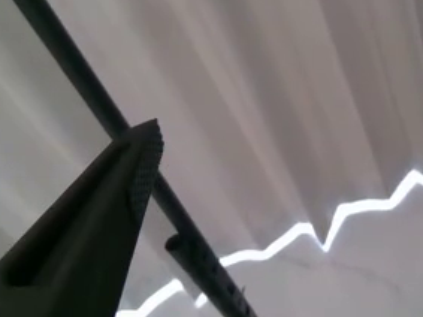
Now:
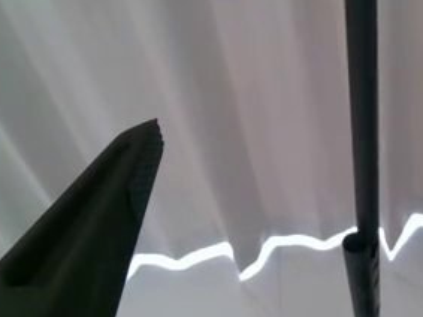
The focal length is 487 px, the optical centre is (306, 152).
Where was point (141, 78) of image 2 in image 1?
[40, 154]
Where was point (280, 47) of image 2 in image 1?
[156, 92]
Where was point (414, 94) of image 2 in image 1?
[294, 100]
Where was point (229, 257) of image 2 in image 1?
[181, 293]
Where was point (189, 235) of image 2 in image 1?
[138, 283]
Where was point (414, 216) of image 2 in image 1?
[338, 206]
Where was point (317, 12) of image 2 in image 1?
[178, 54]
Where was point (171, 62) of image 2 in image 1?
[62, 133]
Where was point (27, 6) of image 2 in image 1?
out of view
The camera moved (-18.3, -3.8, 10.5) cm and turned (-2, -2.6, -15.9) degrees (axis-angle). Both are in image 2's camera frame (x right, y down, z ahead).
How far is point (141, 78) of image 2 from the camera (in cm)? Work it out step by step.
In image 1: (40, 154)
Lens distortion: small
With the camera's turn undone = (40, 154) rotated by (2, 2.6, 15.9) degrees = (79, 69)
Shift in x = 79 - 141 = -62 px
Pixels from centre = 79 - 306 = -227 px
Depth = (focal length · move right - pixels from centre · move ahead) / shift = (487 · (-18.3) - (-227) · 10.5) / (-62) = (-8912.1 - (-2383.5)) / (-62) = -6528.6 / (-62) = 105.3 cm
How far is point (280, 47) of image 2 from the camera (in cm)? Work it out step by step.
In image 1: (156, 92)
Lens distortion: small
With the camera's turn undone = (156, 92) rotated by (2, 2.6, 15.9) degrees = (203, 40)
Shift in x = 203 - 280 = -77 px
Pixels from centre = 203 - 306 = -103 px
Depth = (focal length · move right - pixels from centre · move ahead) / shift = (487 · (-18.3) - (-103) · 10.5) / (-77) = (-8912.1 - (-1081.5)) / (-77) = -7830.6 / (-77) = 101.7 cm
